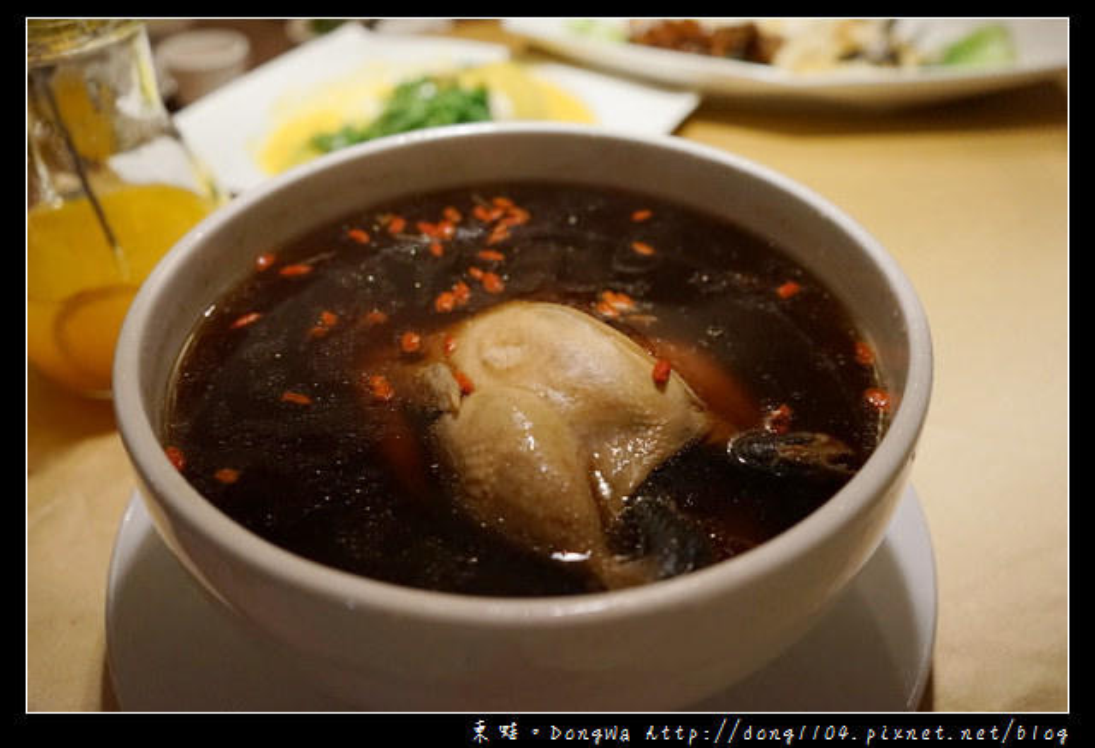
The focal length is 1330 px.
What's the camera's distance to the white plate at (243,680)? Approximately 37.1 cm.
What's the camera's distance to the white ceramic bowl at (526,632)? Approximately 30.7 cm.
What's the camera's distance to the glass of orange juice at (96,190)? Approximately 51.0 cm.
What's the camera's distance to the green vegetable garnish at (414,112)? Approximately 68.8 cm.
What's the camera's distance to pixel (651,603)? Approximately 30.9 cm.
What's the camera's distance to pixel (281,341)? Approximately 41.5 cm.
